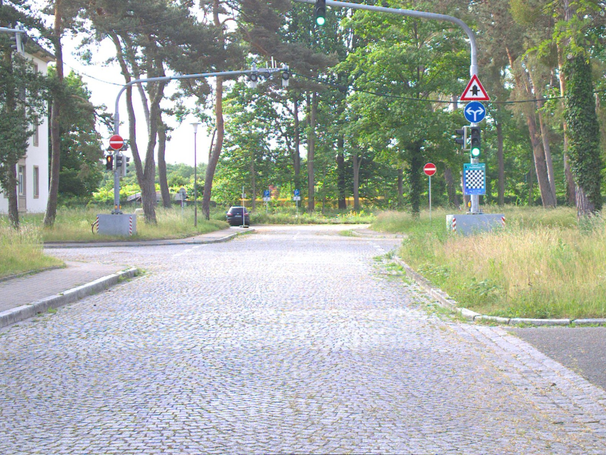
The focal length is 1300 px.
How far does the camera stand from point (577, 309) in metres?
16.6

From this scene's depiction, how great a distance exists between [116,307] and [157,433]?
11357 mm

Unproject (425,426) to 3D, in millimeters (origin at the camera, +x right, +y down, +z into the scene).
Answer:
(837, 1345, 8820)

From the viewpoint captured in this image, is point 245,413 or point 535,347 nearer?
point 245,413

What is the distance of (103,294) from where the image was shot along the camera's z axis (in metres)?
23.2

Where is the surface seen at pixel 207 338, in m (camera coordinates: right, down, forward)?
(-1.04, 1.21, 14.28)

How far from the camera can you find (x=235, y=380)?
1090 cm

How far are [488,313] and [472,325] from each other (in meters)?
0.84

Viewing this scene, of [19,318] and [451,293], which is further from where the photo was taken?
[451,293]

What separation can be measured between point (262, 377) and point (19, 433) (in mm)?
2962

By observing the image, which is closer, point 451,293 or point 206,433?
point 206,433

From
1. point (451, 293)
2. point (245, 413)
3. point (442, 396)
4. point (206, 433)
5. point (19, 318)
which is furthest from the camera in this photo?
point (451, 293)

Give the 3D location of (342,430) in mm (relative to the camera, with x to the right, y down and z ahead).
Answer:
(264, 1346, 8678)

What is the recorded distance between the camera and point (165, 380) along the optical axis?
10930 millimetres

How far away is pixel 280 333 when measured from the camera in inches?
584

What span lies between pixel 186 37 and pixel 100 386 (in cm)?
4669

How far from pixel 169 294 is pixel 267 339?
322 inches

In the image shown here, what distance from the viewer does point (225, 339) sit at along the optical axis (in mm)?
14302

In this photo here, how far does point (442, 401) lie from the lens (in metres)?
9.98

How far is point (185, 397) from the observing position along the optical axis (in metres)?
9.97

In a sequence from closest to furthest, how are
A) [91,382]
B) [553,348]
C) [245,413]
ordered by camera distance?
[245,413] < [91,382] < [553,348]

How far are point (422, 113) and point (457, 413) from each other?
54.5 m

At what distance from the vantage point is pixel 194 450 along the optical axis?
25.8 feet
